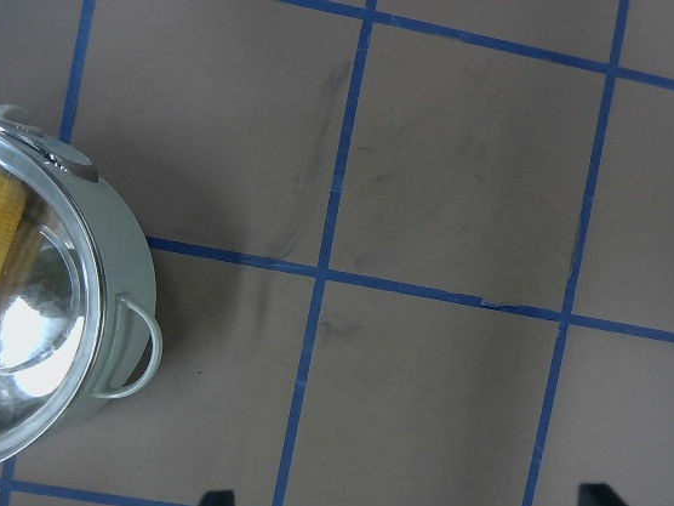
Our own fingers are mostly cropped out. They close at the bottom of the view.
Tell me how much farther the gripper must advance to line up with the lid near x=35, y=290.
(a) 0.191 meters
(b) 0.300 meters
(b) 0.300 meters
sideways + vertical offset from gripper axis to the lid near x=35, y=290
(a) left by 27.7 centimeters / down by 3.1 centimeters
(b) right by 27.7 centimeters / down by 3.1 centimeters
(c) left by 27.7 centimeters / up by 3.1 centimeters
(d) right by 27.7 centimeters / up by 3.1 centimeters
(c) left by 27.7 centimeters / up by 3.1 centimeters
